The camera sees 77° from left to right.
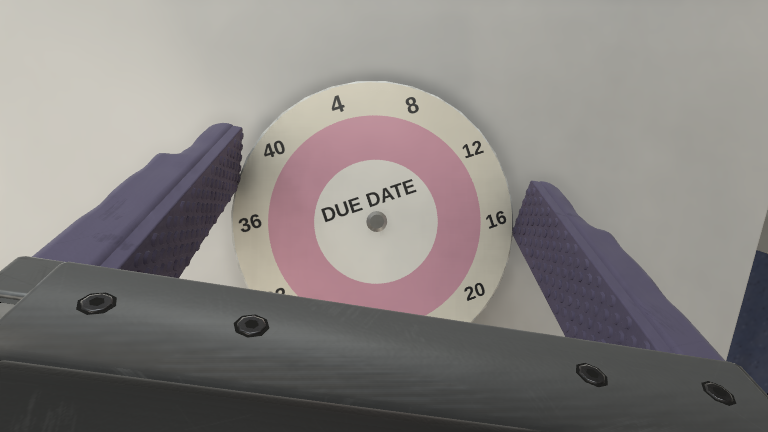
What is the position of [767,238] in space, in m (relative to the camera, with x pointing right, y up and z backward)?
(0.430, -0.025, -0.544)

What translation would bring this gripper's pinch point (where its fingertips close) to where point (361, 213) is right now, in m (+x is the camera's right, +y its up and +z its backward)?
(-0.009, -0.012, -0.001)

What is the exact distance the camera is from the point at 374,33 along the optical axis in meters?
0.209

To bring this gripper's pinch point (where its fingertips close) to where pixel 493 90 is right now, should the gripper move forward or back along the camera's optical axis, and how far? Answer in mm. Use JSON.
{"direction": "forward", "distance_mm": 33}

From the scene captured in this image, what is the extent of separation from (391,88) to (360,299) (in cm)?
8.2

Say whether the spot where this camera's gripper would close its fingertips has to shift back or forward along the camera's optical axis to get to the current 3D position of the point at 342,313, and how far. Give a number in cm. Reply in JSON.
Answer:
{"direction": "back", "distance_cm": 11.1}

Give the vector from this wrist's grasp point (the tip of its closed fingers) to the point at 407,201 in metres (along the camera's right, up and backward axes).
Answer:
(0.009, -0.007, -0.003)

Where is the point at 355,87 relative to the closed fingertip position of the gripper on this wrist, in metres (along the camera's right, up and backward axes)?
(-0.011, 0.037, -0.002)

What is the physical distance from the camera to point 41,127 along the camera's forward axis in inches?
8.19

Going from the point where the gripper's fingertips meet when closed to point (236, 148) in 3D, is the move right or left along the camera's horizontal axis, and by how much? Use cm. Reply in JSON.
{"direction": "left", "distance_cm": 5.2}

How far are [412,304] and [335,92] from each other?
3.42 inches

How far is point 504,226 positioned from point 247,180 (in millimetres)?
101

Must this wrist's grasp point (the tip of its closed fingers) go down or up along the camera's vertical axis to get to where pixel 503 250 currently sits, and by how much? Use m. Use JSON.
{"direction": "down", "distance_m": 0.026}

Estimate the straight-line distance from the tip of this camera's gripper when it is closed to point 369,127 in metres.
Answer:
0.022

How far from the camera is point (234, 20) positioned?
205 millimetres

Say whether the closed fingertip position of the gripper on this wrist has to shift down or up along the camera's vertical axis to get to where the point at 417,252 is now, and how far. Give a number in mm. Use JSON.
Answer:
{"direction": "down", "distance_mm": 27}

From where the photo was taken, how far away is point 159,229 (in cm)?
10.8

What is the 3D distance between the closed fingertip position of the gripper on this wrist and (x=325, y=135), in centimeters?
2.9

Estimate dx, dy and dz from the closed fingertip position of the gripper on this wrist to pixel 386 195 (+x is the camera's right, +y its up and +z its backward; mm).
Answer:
(1, -5, -2)

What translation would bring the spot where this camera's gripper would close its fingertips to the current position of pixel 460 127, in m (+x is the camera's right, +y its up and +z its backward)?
(0.030, 0.022, -0.006)
